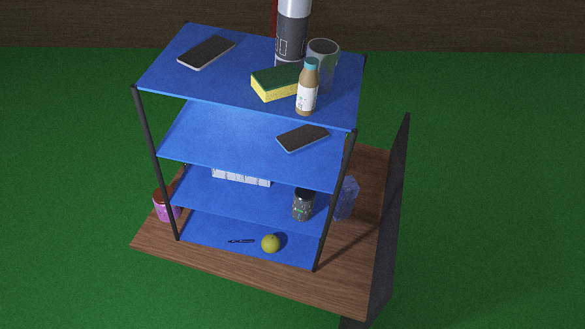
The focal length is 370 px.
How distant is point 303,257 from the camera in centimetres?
136.1

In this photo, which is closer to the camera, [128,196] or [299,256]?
[299,256]

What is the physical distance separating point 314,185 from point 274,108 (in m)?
0.26

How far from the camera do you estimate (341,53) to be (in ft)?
3.35

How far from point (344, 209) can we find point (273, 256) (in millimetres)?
330

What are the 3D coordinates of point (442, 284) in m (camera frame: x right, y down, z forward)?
(0.881, 0.701, 2.148)

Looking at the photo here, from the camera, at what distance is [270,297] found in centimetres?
200.5

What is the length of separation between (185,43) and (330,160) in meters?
0.51

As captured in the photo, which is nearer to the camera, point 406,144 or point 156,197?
point 156,197

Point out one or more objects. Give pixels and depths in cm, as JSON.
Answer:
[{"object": "can", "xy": [303, 203], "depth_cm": 111.0}, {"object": "phone", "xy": [206, 52], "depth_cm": 95.2}, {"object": "bottle", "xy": [307, 87], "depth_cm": 77.4}]

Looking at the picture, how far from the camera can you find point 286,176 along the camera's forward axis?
3.315ft

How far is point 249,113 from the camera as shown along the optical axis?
3.832ft

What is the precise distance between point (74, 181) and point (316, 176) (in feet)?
6.67

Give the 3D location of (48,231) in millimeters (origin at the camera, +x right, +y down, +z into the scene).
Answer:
(-1429, 392, 2150)

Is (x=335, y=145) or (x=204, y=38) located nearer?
(x=204, y=38)

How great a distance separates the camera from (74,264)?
2033 millimetres

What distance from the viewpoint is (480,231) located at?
95.25 inches

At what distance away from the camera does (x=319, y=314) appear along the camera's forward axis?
196.8 centimetres
